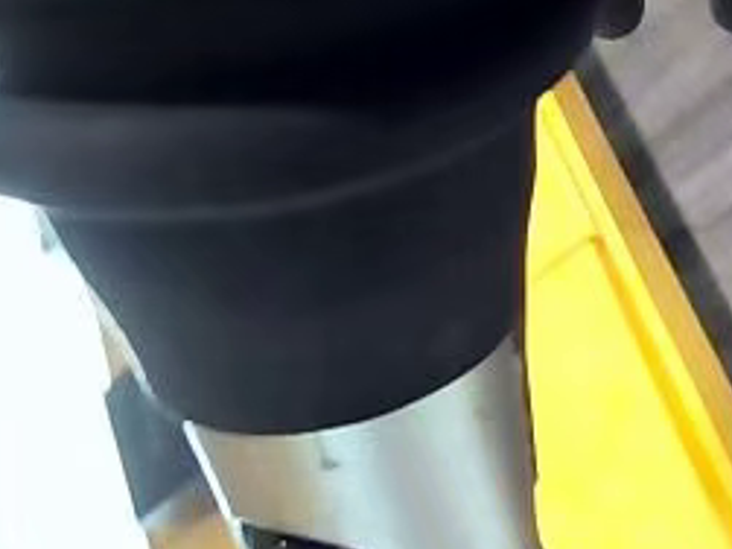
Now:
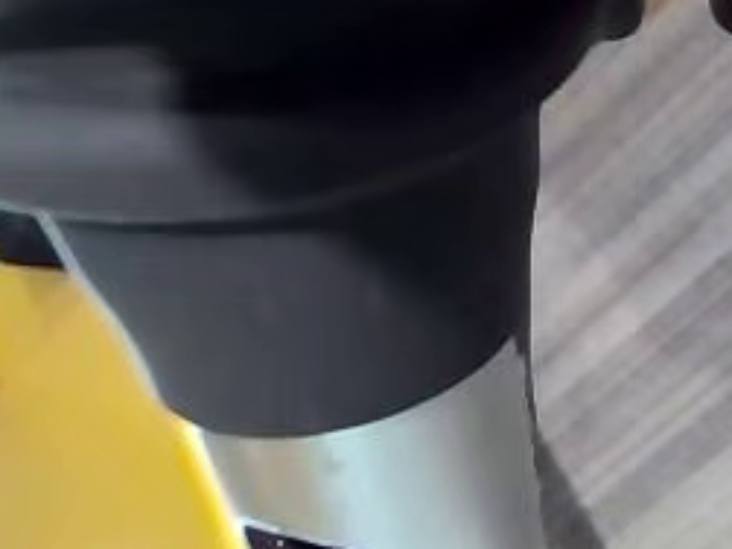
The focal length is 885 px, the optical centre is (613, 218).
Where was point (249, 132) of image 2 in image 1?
on the gripper
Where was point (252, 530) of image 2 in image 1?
on the gripper
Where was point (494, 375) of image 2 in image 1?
on the gripper
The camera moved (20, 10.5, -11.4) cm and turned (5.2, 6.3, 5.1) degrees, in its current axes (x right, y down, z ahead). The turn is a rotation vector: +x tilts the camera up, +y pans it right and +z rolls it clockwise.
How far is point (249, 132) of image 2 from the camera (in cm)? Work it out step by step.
In image 1: it moves with the camera, so can't triangulate
Estimated depth ≈ 4.8 cm
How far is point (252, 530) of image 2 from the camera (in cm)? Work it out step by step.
In image 1: it moves with the camera, so can't triangulate
Estimated depth ≈ 6.7 cm
